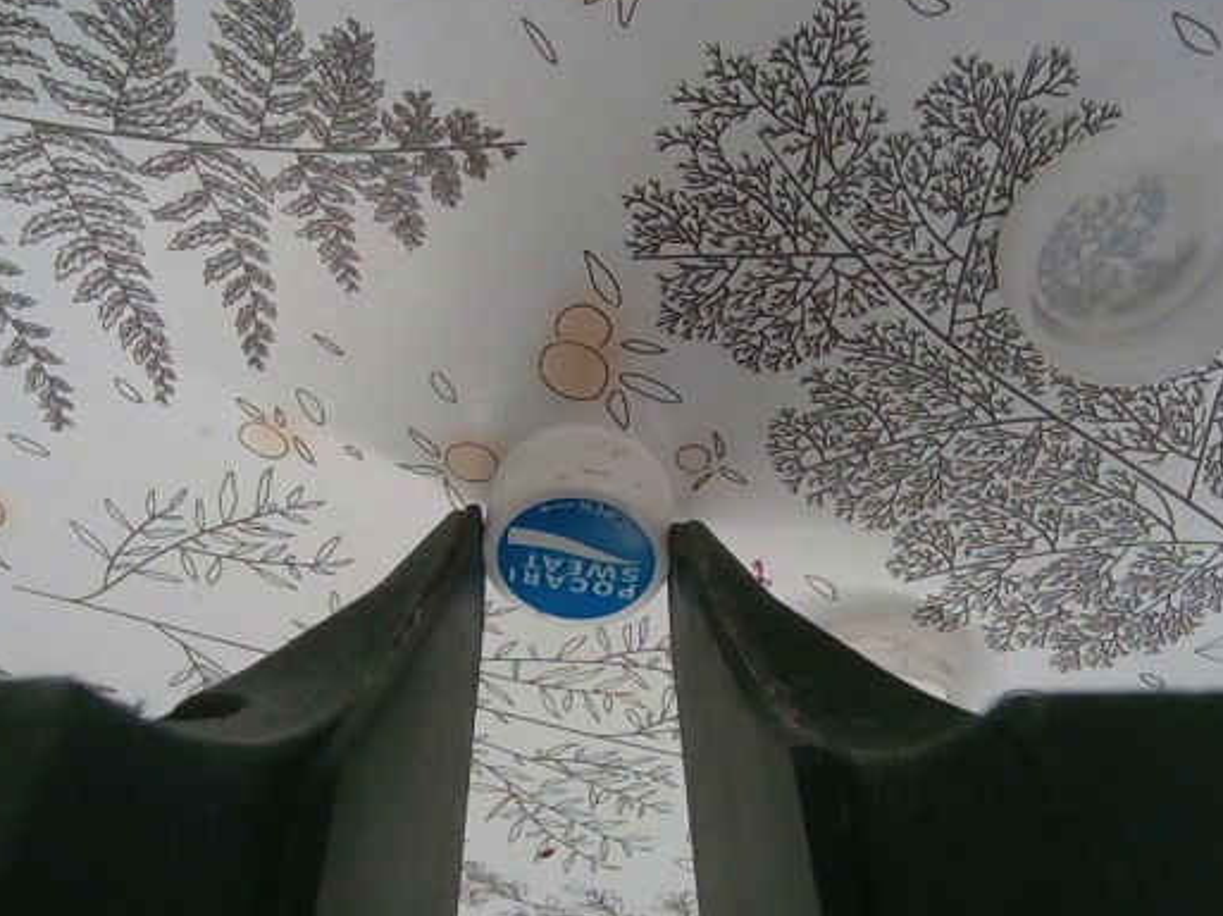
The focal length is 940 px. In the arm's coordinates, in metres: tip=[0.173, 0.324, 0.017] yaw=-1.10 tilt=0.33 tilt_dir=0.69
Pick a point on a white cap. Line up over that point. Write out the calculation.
White cap: pixel (1150, 263)
Where the gripper would land: (577, 539)
Error right in the picture ≈ 0.079 m
Error up in the picture ≈ 0.046 m
Picture right, in the arm's axes = (cos(yaw), sin(yaw)) = (cos(-1.10), sin(-1.10)) = (0.454, -0.891)
Picture up, in the arm's axes = (-sin(yaw), cos(yaw)) = (0.891, 0.454)
Move = error right × picture right + error up × picture up = 0.079 × (0.454, -0.891) + 0.046 × (0.891, 0.454) = (0.077, -0.050) m
Target = tip + move = (0.173, 0.324) + (0.077, -0.050) = (0.250, 0.274) m
Length of the move = √(0.077² + (-0.050)²) = 0.092 m
Lined up before moving (within 0.02 m)? 0.092 ≥ 0.02, so no
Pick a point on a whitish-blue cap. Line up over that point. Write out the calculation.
Whitish-blue cap: pixel (578, 537)
Where the gripper would land: (577, 539)
Error right in the picture ≈ 0.001 m
Error up in the picture ≈ 0.008 m
Picture right, in the arm's axes = (cos(yaw), sin(yaw)) = (cos(-1.10), sin(-1.10)) = (0.454, -0.891)
Picture up, in the arm's axes = (-sin(yaw), cos(yaw)) = (0.891, 0.454)
Move = error right × picture right + error up × picture up = 0.001 × (0.454, -0.891) + 0.008 × (0.891, 0.454) = (0.008, 0.003) m
Target = tip + move = (0.173, 0.324) + (0.008, 0.003) = (0.181, 0.327) m
Length of the move = √(0.008² + 0.003²) = 0.009 m
Lined up before moving (within 0.02 m)? 0.009 < 0.02, so yes
